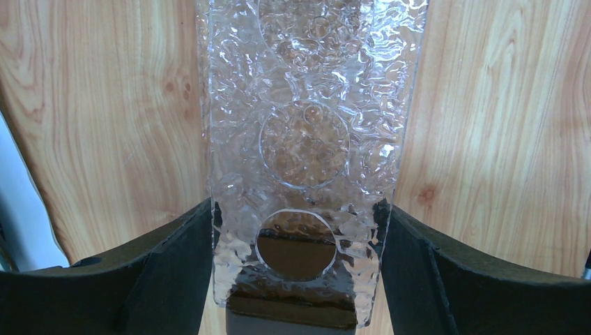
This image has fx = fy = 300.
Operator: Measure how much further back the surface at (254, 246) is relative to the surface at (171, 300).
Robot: Approx. 4.1 cm.
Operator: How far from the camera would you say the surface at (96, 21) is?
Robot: Approx. 17.4 cm.
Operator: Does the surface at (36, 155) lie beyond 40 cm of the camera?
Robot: No.
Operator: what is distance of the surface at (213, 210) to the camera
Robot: Approx. 12.6 cm.
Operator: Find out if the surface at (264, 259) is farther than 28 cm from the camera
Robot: No.
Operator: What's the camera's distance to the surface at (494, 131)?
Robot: Approx. 18.3 cm.
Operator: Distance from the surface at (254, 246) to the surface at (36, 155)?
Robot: Approx. 17.9 cm.
